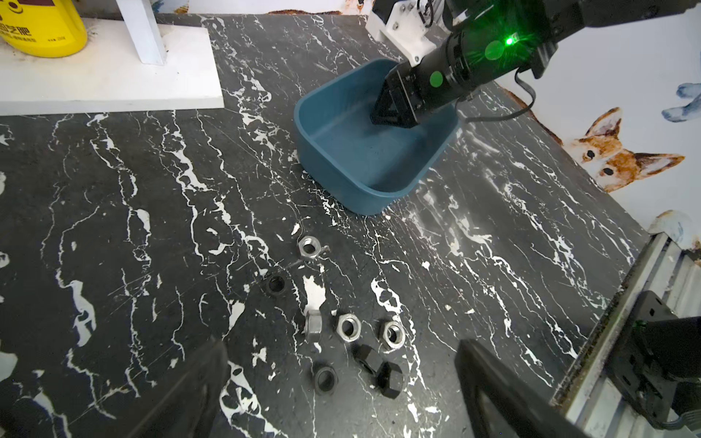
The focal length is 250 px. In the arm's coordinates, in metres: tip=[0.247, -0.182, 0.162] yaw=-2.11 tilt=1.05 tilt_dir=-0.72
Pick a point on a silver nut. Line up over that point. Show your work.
Silver nut: pixel (349, 326)
Spot straight below the gripper: (294, 365)
Gap right in the picture: about 0.051 m
Gap up in the picture: about 0.032 m
Picture right, in the arm's axes = (cos(yaw), sin(yaw)) = (cos(-2.11), sin(-2.11)) = (-0.513, -0.858)
Picture up, in the arm's axes = (-sin(yaw), cos(yaw)) = (0.858, -0.513)
Move = gap right * picture right + gap up * picture up = 0.051 * (-0.513, -0.858) + 0.032 * (0.858, -0.513) = (0.001, -0.060) m
New position = tip + move = (0.247, -0.182) + (0.001, -0.060) = (0.248, -0.242) m
Length of the move = sqrt(0.001^2 + (-0.060)^2) = 0.060 m
Lined up before the move (within 0.02 m)? 0.060 >= 0.02, so no
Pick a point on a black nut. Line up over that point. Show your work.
Black nut: pixel (390, 380)
Spot straight below the gripper: (294, 365)
Gap right in the picture: about 0.081 m
Gap up in the picture: about -0.012 m
Picture right, in the arm's axes = (cos(yaw), sin(yaw)) = (cos(-2.11), sin(-2.11)) = (-0.513, -0.858)
Picture up, in the arm's axes = (-sin(yaw), cos(yaw)) = (0.858, -0.513)
Move = gap right * picture right + gap up * picture up = 0.081 * (-0.513, -0.858) + (-0.012) * (0.858, -0.513) = (-0.052, -0.063) m
New position = tip + move = (0.247, -0.182) + (-0.052, -0.063) = (0.195, -0.245) m
Length of the move = sqrt((-0.052)^2 + (-0.063)^2) = 0.082 m
Lined up before the move (within 0.02 m)? 0.082 >= 0.02, so no
